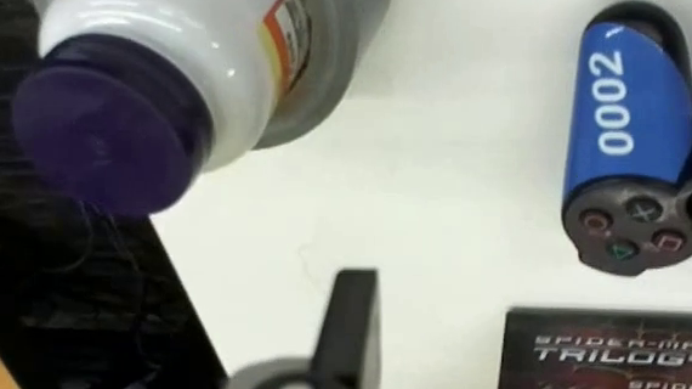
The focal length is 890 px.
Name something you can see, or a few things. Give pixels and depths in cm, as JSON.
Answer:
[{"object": "container", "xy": [170, 26], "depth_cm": 22.9}, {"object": "game controller", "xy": [631, 123], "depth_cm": 26.2}]

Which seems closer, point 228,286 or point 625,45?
point 625,45

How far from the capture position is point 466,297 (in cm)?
38.6

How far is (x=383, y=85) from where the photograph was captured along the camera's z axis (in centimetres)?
32.9

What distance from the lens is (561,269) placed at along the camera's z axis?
14.15 inches

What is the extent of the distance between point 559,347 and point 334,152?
124 mm

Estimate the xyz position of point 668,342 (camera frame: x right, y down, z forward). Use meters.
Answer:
(0.131, 0.060, 0.348)

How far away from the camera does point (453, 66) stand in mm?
314

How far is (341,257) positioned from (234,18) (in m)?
0.174

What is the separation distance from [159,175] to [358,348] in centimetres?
11.9

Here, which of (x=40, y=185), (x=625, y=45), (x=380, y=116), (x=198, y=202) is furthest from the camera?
(x=40, y=185)

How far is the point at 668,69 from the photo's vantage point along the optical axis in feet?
0.855

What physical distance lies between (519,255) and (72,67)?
0.203m

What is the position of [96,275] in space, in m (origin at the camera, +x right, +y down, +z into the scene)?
(-0.459, 0.152, 1.735)

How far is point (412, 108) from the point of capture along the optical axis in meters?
0.331

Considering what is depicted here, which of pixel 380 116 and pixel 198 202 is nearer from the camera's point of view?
pixel 380 116

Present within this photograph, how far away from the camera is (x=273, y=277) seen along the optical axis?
1.355ft

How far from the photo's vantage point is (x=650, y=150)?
10.31 inches
